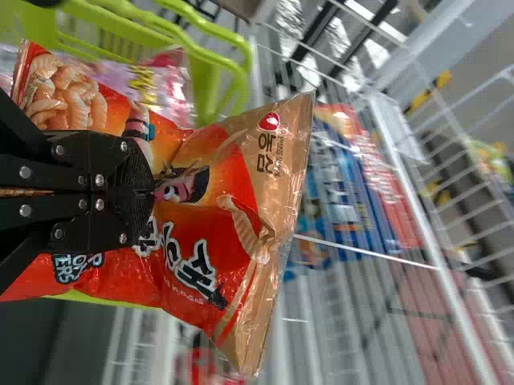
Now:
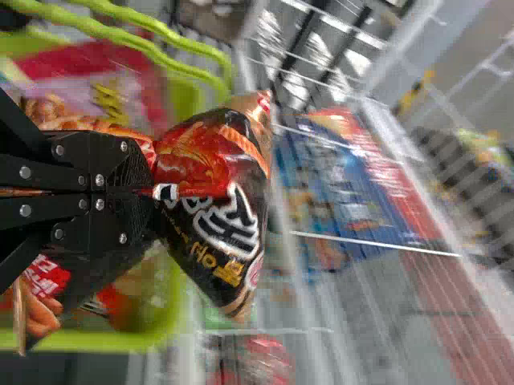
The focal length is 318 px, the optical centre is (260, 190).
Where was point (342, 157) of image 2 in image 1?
[339, 157]
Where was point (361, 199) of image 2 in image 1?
[351, 201]
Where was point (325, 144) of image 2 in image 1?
[325, 142]
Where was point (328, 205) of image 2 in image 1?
[317, 203]
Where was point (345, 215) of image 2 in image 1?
[334, 215]
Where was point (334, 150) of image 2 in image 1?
[332, 148]
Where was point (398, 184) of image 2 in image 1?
[389, 190]
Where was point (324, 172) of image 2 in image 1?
[319, 170]
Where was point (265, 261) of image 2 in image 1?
hidden
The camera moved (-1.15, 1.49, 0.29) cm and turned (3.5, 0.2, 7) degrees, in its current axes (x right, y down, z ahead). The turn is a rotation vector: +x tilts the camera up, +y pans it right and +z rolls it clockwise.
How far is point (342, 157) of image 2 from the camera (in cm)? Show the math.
Match in image 1: (339, 157)
Lens distortion: small
Corrected for the turn = (339, 157) rotated by (-3.5, -0.2, -7) degrees = (334, 167)
Shift in y = 167 - 157 = 10 px
Pixels from centre = 167 - 190 = -23 px
Depth = (focal length * move down - pixels from centre * move ahead) / shift = (318 * 1.49 - (-23) * 0.29) / 10 = (473.82 - (-6.67)) / 10 = 480.49 / 10 = 48.0 cm
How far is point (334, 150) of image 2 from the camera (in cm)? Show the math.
Match in image 1: (332, 148)
Lens distortion: small
Corrected for the turn = (332, 148) rotated by (-3.5, -0.2, -7) degrees = (326, 159)
Shift in y = 159 - 150 = 9 px, too small to triangulate
Depth ≈ 49.4 cm
